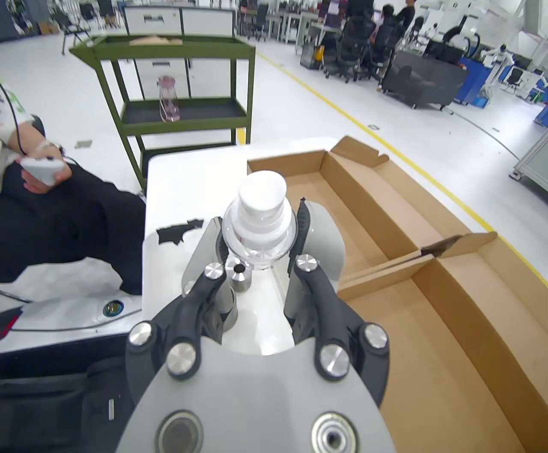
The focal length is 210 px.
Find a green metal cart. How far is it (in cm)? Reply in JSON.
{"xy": [208, 115], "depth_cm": 113.9}
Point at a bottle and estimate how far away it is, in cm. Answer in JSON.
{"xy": [170, 113], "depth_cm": 109.7}
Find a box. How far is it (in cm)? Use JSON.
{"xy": [461, 309], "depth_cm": 28.7}
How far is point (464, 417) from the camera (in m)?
0.230
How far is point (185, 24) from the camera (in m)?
1.306
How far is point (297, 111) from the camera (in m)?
2.292
